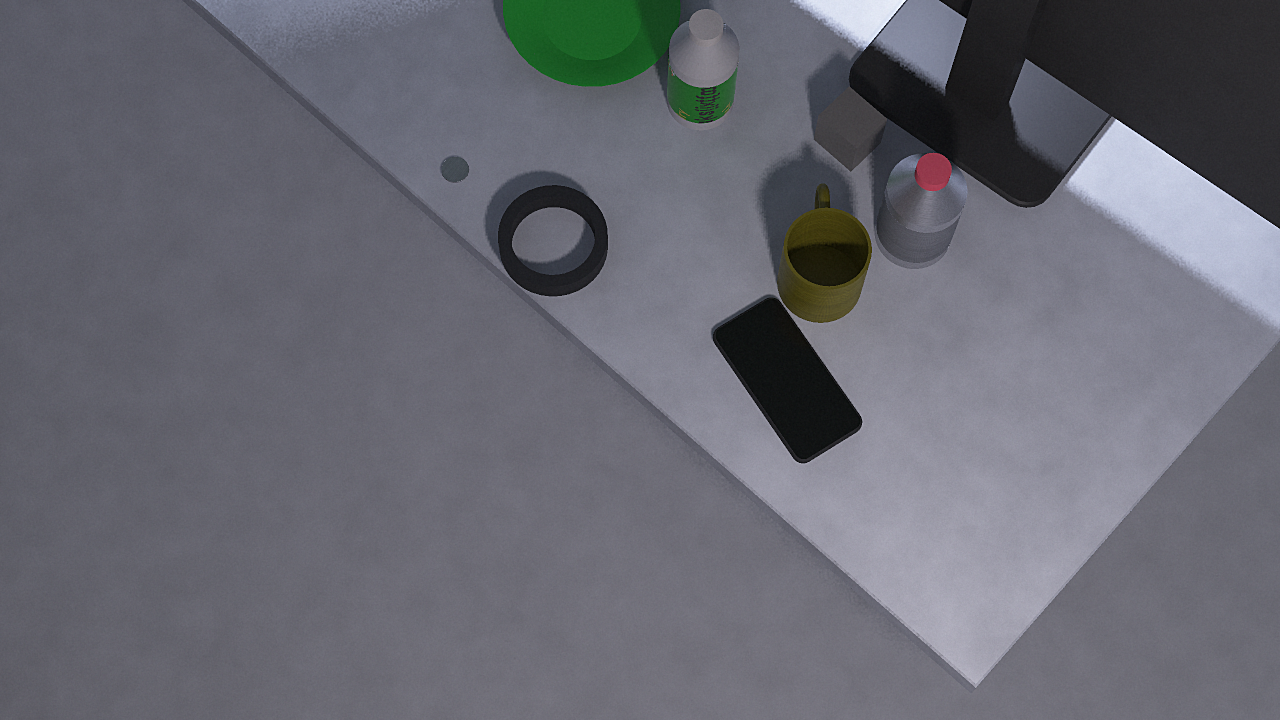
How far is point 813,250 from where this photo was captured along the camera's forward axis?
1963 millimetres

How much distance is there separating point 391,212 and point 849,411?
3.144 feet

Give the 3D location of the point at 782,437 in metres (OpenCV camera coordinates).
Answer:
(0.125, 0.068, 1.899)

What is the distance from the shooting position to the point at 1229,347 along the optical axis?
1.939 m

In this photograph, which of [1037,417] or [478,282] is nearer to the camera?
[1037,417]

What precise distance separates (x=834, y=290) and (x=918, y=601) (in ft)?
0.907

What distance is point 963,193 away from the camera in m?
1.874

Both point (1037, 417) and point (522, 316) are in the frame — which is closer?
point (1037, 417)

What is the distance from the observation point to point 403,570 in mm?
2545

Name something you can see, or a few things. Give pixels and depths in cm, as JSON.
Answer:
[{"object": "block", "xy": [850, 128], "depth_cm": 195.2}, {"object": "mug", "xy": [823, 262], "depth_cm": 195.9}]

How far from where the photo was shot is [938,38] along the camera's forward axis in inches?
79.86

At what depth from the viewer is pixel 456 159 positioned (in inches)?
78.40

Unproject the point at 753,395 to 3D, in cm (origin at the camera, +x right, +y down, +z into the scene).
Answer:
(10.0, 3.1, 191.2)

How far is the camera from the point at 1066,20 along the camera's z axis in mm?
1835

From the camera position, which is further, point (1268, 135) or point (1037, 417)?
point (1037, 417)

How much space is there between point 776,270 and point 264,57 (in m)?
0.520

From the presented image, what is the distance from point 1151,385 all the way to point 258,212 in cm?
122.3

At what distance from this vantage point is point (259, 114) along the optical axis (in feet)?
8.988
